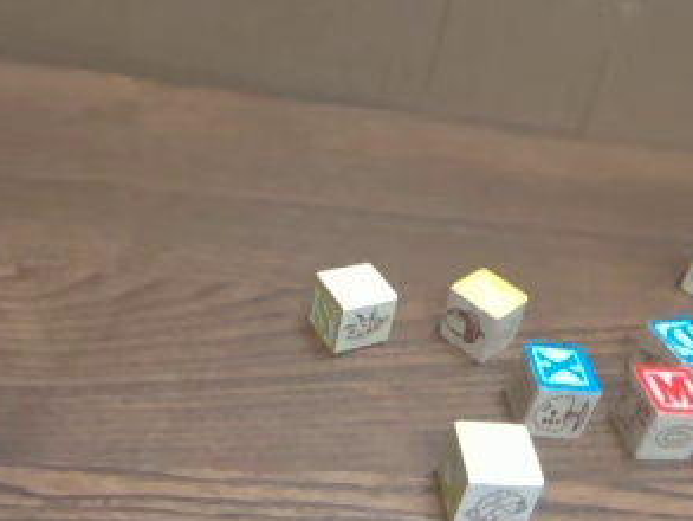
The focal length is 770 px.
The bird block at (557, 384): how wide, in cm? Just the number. 3.6
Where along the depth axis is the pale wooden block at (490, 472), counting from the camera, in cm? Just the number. 28.8
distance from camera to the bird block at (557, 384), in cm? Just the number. 33.7
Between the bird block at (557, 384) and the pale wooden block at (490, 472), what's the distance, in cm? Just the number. 6.5
